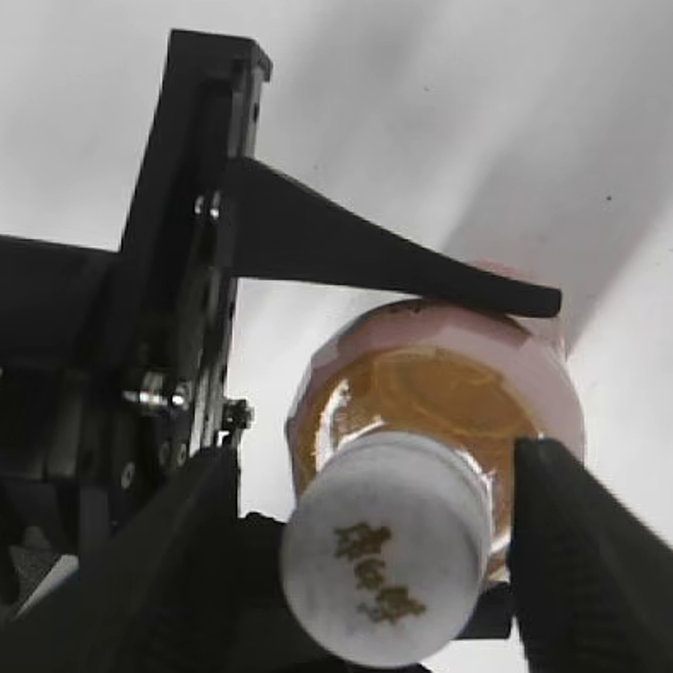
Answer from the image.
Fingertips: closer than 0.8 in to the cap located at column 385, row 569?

yep

